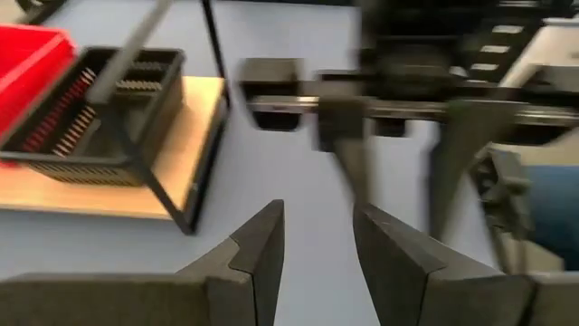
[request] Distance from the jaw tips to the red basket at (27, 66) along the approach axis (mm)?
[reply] 191 mm
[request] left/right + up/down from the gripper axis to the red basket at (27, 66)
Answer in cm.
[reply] left 26 cm / up 5 cm
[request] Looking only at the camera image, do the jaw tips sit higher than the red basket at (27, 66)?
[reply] no
